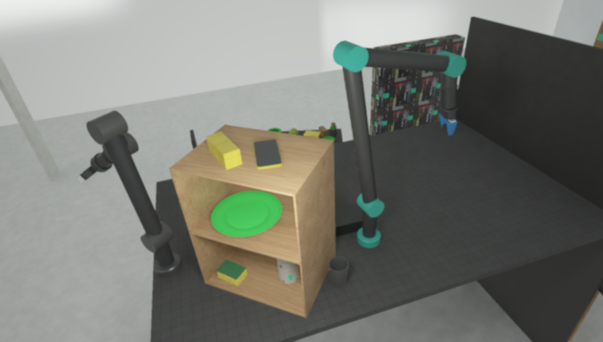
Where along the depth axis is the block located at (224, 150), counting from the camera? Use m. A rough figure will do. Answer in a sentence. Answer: Measured from the camera, the block located at (224, 150) is 1.0 m away.
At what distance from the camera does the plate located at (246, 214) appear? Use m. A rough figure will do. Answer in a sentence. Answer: The camera sees the plate located at (246, 214) at a depth of 1.2 m.
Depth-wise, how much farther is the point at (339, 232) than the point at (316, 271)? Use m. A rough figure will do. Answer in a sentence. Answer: From the viewpoint, the point at (339, 232) is farther than the point at (316, 271) by approximately 0.3 m.
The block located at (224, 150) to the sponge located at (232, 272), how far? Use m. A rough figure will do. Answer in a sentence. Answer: As the crow flies, the block located at (224, 150) to the sponge located at (232, 272) is 0.5 m.
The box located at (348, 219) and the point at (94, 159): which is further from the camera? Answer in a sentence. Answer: Of the two, the box located at (348, 219) and the point at (94, 159), the farther is the box located at (348, 219).
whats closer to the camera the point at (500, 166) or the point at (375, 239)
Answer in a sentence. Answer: Of the point at (500, 166) and the point at (375, 239), the shallower in depth is the point at (375, 239).
